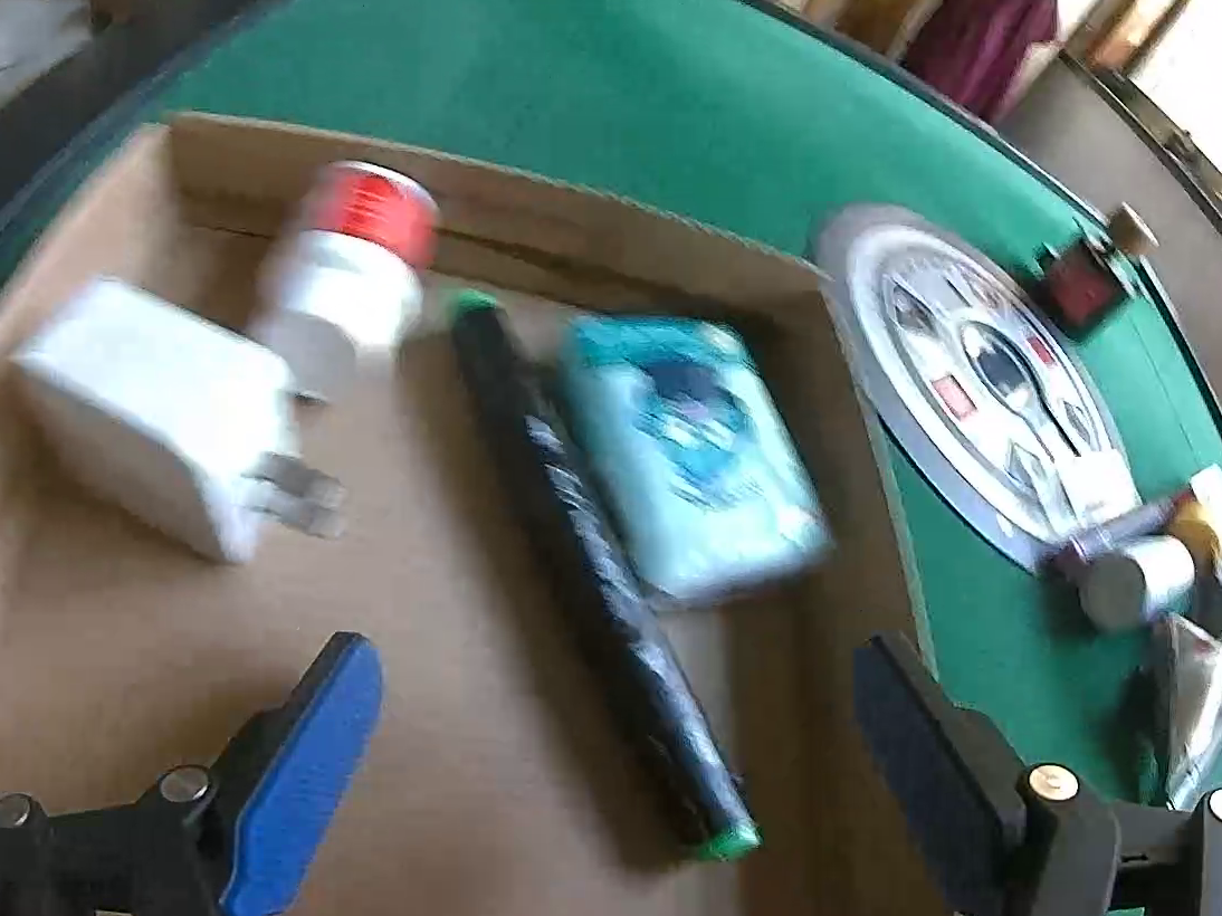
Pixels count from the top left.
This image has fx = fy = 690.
**From the camera's view, can you rule out the black marker at pixel (589, 562) being to the left of the red label at pixel (375, 213)?**
Yes

**Which way, rightward or leftward in the camera's view, must the teal tissue pack at pixel (695, 445) be slid to knock into the red label at pixel (375, 213)?**
Leftward

**Is it false or true that the white charger at pixel (159, 417) lies on the side of the black marker at pixel (589, 562) opposite the left?**
False

**After rotating the image 180 degrees, would the red label at pixel (375, 213) be shown higher than the teal tissue pack at pixel (695, 445)?**
No

**Would a camera move just long enough to touch the white charger at pixel (159, 417) be too short to touch the teal tissue pack at pixel (695, 445)?**
Yes

